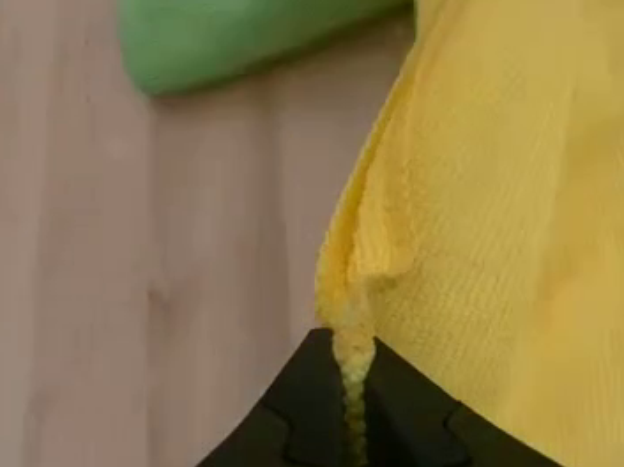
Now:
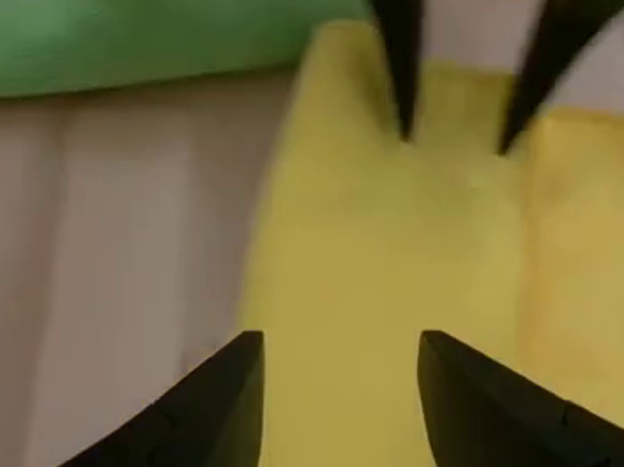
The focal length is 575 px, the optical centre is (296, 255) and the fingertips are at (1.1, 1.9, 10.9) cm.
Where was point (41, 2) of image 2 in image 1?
out of view
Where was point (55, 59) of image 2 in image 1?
[246, 33]
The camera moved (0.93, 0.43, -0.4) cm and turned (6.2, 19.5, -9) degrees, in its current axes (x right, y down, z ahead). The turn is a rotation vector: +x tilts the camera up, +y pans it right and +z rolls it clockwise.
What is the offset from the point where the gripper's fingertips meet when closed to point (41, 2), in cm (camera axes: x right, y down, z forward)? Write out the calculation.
In image 1: out of view, so can't triangulate
Estimated depth ≈ 19.6 cm
Right of the camera = (x - centre x) · depth / focal length = (41 - 296) · 19.6 / 575 = -8.7 cm
Down from the camera = (y - centre y) · depth / focal length = (2 - 255) · 19.6 / 575 = -8.6 cm
From the fingertips = (right, down, depth) - fingertips = (-8.7, -8.6, 19.6) - (1.1, 1.9, 10.9) = (-9.8, -10.5, 8.7) cm
If I closed now, would that point be between the fingertips? no
